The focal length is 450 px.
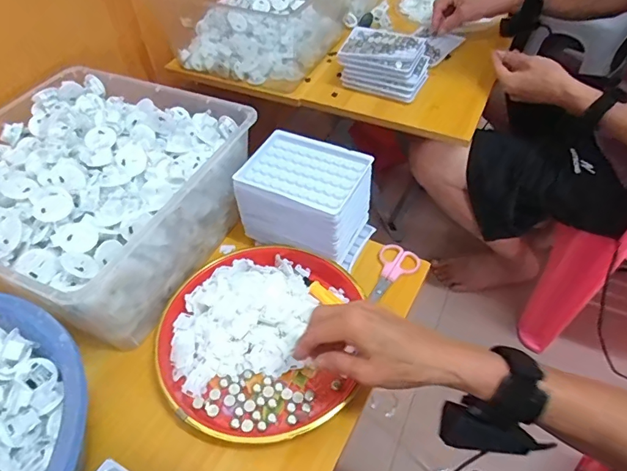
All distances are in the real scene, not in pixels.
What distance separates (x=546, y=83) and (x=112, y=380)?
0.72 metres

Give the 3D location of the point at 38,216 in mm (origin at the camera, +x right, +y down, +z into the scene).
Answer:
(-258, -18, 426)

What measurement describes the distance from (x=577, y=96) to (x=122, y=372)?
0.71 m

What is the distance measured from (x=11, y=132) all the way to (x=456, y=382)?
1.844ft

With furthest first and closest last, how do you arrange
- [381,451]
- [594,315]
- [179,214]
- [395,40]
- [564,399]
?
1. [594,315]
2. [381,451]
3. [395,40]
4. [179,214]
5. [564,399]

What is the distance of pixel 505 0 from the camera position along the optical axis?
856mm

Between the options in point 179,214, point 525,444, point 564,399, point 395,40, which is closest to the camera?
point 564,399

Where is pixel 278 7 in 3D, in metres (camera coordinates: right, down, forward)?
(-0.067, -0.437, 0.870)

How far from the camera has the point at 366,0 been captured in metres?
0.95

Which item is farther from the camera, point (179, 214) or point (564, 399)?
point (179, 214)

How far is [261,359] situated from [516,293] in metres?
0.80

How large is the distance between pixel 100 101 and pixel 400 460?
2.559 feet

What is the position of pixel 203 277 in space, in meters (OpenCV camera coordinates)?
(-0.125, 0.047, 0.515)

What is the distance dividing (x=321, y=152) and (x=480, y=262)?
28.22 inches

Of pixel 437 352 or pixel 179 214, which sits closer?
pixel 437 352

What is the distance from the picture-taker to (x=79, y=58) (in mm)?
793

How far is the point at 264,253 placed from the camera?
0.55 meters

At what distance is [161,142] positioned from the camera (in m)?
0.53

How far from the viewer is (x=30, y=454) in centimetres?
38.7

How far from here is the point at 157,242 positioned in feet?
1.52

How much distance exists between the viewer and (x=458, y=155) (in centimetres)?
77.6

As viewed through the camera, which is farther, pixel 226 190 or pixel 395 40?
pixel 395 40

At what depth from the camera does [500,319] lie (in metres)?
1.06
